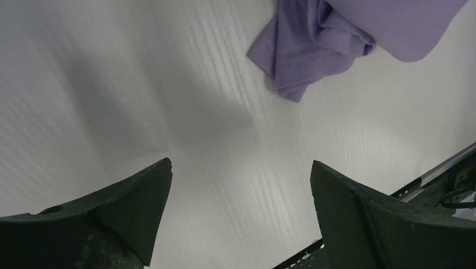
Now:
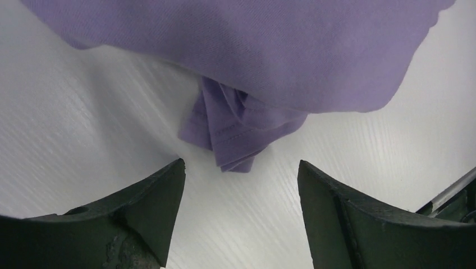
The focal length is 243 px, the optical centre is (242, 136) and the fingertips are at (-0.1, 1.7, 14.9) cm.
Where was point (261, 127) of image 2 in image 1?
[332, 49]
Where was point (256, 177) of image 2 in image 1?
[303, 108]
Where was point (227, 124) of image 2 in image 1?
[295, 49]
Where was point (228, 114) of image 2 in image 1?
[299, 39]
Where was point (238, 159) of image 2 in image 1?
[295, 84]
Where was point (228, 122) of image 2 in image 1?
[296, 47]
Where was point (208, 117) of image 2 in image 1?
[278, 41]
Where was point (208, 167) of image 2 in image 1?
[264, 91]
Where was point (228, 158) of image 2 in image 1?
[287, 82]
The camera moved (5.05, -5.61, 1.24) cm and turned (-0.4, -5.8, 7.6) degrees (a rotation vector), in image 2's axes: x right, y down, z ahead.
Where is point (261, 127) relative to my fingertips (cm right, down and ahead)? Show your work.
Same point in image 1: (332, 49)
Lens distortion: small
Corrected for the turn = (332, 49) rotated by (0.4, 5.8, -7.6) degrees = (348, 30)
Shift in y = 30 - 127 = -97 px
Pixels from centre = 30 - 136 = -106 px
Depth = (focal length · move down - pixels from centre · move ahead) / shift = (243 · (-5.61) - (-106) · 1.24) / (-97) = (-1363.23 - (-131.44)) / (-97) = -1231.79 / (-97) = 12.7 cm
Right of the camera = (x - centre x) · depth / focal length = (261 - 242) · 12.7 / 243 = 1.0 cm
Down from the camera = (y - centre y) · depth / focal length = (127 - 136) · 12.7 / 243 = -0.5 cm
Offset = (right, down, depth) - fingertips = (1.0, -0.5, 12.7) - (-0.1, 1.7, 14.9) = (1.1, -2.2, -2.2) cm
Between the fingers? no
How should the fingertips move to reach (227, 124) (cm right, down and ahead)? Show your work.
Same point in image 1: (295, 49)
Lens distortion: small
Corrected for the turn = (295, 49) rotated by (0.4, 5.8, -7.6) degrees = (309, 37)
Shift in y = 37 - 124 = -87 px
Pixels from centre = 37 - 136 = -99 px
Depth = (focal length · move down - pixels from centre · move ahead) / shift = (243 · (-5.61) - (-99) · 1.24) / (-87) = (-1363.23 - (-122.76)) / (-87) = -1240.47 / (-87) = 14.3 cm
Right of the camera = (x - centre x) · depth / focal length = (227 - 242) · 14.3 / 243 = -0.9 cm
Down from the camera = (y - centre y) · depth / focal length = (124 - 136) · 14.3 / 243 = -0.7 cm
Offset = (right, down, depth) - fingertips = (-0.9, -0.7, 14.3) - (-0.1, 1.7, 14.9) = (-0.8, -2.4, -0.6) cm
Between the fingers? no
